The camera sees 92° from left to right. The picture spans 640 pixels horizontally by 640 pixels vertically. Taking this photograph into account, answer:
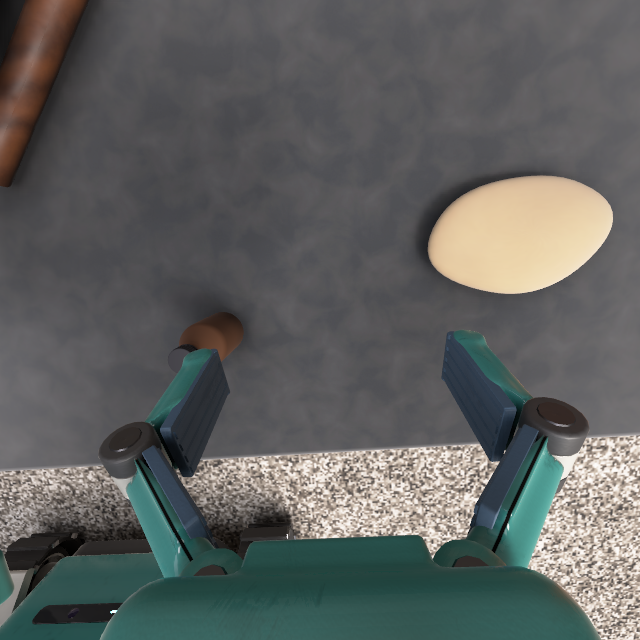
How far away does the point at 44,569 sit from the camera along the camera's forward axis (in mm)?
513

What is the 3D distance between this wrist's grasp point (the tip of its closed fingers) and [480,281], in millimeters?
306

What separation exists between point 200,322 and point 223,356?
0.048 metres

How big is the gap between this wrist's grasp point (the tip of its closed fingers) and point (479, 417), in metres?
0.060

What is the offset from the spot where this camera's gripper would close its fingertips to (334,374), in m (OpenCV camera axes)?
(0.016, 0.060, 0.306)

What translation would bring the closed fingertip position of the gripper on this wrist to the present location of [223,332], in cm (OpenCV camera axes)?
(-11.9, -0.4, 22.5)

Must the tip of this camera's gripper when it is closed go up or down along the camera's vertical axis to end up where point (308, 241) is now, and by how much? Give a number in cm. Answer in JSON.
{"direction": "up", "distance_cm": 12.2}

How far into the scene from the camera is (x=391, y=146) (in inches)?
14.87

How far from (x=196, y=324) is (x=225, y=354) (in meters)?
0.048

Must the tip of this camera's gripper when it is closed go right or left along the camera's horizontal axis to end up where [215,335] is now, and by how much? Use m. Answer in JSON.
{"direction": "left", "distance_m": 0.124}

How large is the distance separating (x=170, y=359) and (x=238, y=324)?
4.72 inches

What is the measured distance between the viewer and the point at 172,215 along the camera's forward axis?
1.324ft

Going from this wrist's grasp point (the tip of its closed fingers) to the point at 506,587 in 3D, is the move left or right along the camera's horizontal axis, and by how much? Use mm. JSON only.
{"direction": "right", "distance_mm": 21}

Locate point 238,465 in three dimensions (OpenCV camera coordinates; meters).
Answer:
(-0.142, 0.254, 0.535)

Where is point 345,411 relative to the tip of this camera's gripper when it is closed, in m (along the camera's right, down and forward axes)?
(0.032, 0.117, 0.317)

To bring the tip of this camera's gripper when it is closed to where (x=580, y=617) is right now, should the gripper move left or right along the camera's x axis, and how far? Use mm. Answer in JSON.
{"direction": "right", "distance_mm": 29}

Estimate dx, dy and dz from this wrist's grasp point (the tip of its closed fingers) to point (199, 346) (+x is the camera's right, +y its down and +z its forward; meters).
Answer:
(-0.135, 0.010, 0.193)

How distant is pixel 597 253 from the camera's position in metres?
0.395

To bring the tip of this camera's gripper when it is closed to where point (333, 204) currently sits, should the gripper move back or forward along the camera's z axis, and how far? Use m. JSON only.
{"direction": "forward", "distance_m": 0.259}

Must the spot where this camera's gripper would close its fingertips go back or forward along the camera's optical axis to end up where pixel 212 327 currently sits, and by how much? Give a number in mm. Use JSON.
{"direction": "forward", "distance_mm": 216}
